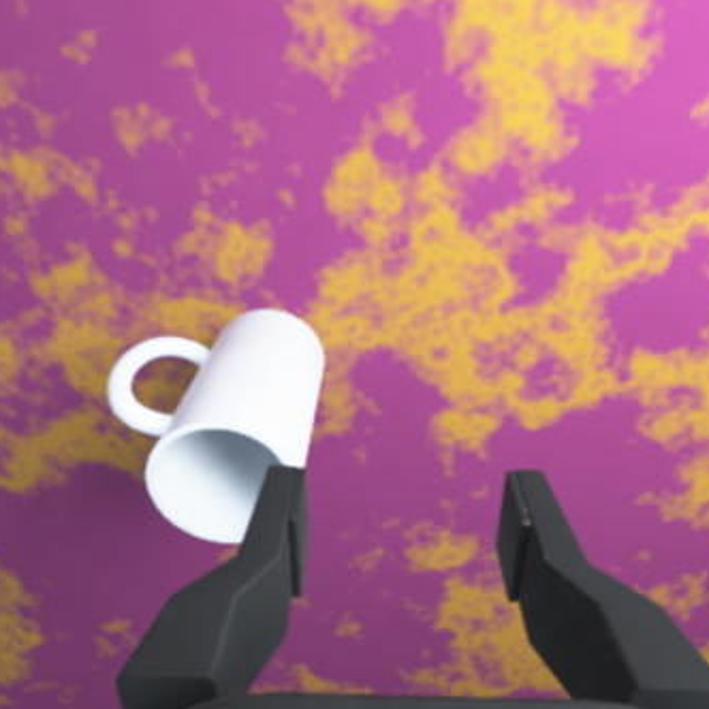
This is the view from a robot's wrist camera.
**Question:** Say how the jaws should travel, in their own frame, to arrive at the point at 99,112.
**Answer:** left 15 cm, up 6 cm, forward 21 cm

**Question:** How far do the fingertips need to slide left or right to match up with the mug?
**Answer:** left 7 cm

**Question:** Measured only along the gripper's pointing direction, how far away from the fingertips is the mug?
**Answer:** 12 cm

**Question:** how much further forward from the jaw tips to the point at 314,428
**Answer:** 21 cm

**Question:** Is the target, the point at 314,428, left or right of where the fingers are?
**Answer:** left

